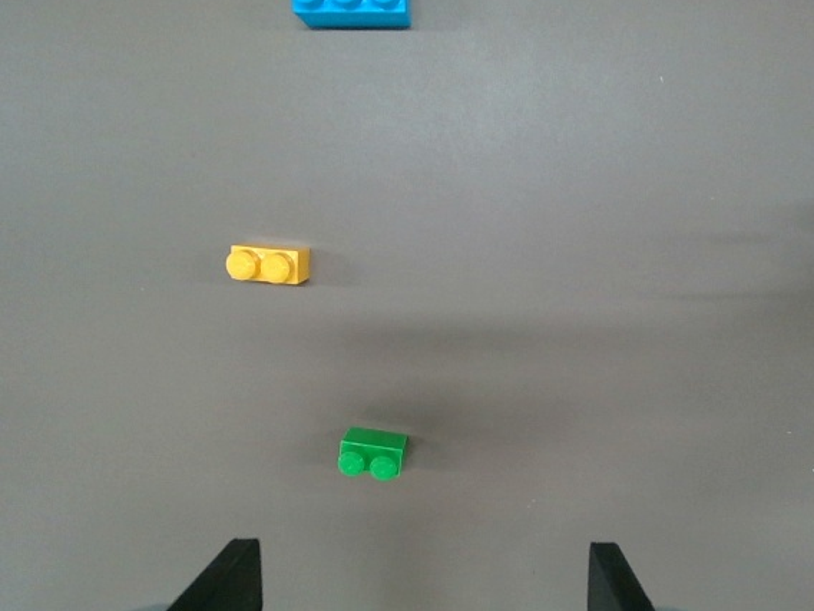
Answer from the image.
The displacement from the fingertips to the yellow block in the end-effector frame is 182 mm to the left, 103 mm up and 343 mm forward.
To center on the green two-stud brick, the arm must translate left.
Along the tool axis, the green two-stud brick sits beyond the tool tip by 374 mm.
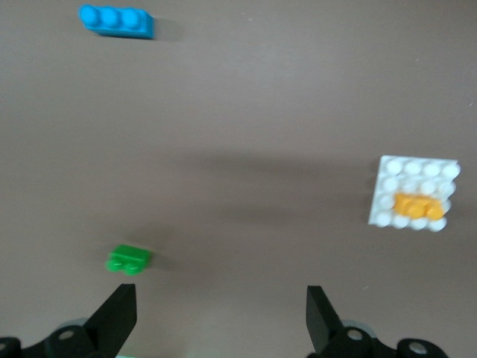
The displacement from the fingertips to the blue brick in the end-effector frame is 185 mm to the left, 276 mm up and 281 mm forward.
